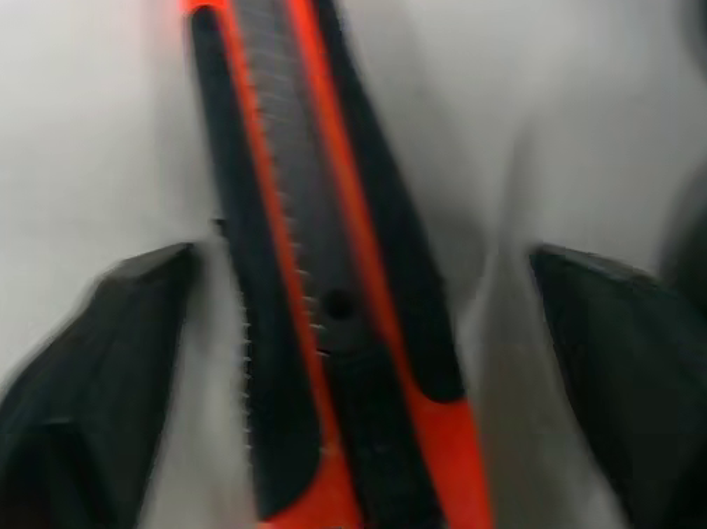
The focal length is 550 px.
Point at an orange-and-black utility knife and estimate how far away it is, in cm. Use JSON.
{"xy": [364, 435], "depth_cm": 7.9}
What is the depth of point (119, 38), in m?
0.110
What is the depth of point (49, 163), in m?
0.105
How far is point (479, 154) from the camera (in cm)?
10.7
